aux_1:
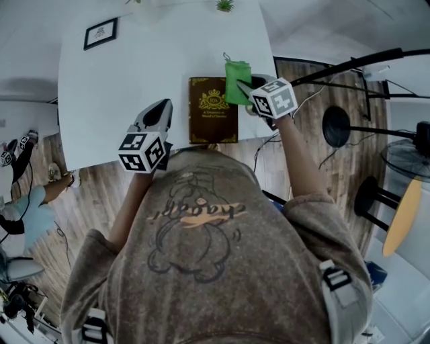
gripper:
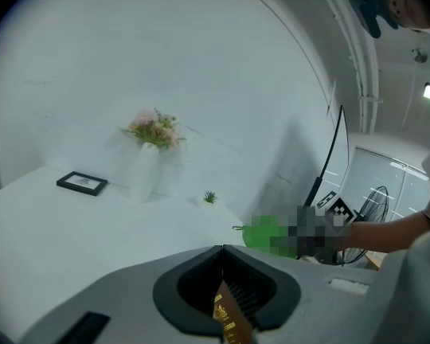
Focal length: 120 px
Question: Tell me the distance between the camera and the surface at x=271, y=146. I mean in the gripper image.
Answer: around 73.6 cm

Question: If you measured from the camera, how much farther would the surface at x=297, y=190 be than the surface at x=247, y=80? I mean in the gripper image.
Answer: around 60.2 cm

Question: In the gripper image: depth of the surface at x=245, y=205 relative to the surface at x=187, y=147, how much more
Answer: around 28.1 cm

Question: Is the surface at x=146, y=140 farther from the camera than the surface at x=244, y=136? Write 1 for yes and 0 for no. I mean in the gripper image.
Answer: 0

